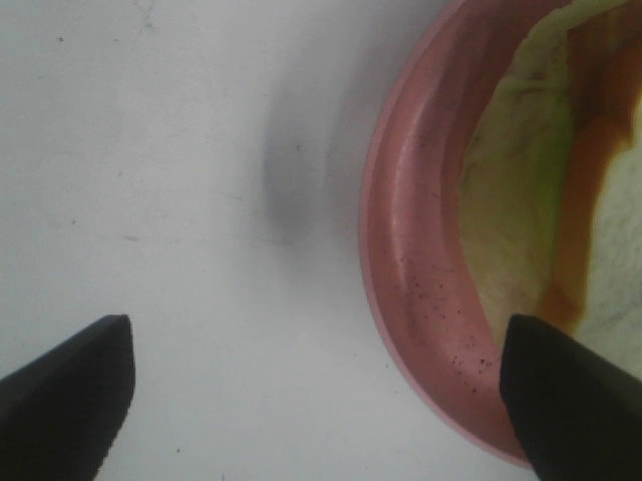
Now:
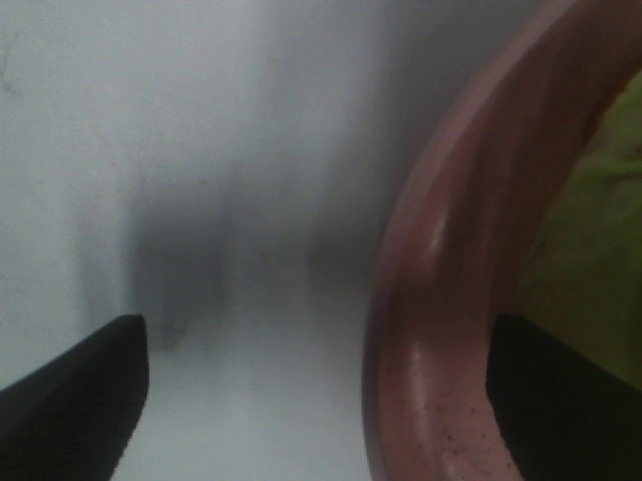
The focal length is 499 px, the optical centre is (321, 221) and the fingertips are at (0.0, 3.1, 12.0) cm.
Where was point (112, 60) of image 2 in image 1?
out of view
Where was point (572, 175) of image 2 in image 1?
[496, 90]
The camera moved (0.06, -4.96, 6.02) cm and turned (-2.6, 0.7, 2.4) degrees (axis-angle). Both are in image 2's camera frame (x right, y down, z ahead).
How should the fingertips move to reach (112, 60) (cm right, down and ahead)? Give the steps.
In image 1: out of view, so can't triangulate
Estimated depth: about 11.5 cm
Right of the camera = (x - centre x) * depth / focal length = (112 - 321) * 11.5 / 499 = -4.8 cm
Down from the camera = (y - centre y) * depth / focal length = (60 - 221) * 11.5 / 499 = -3.7 cm
From the fingertips = (right, down, depth) - fingertips = (-4.8, -3.7, 11.5) - (0.0, 3.1, 12.0) = (-4.8, -6.8, -0.5) cm
Between the fingers? no
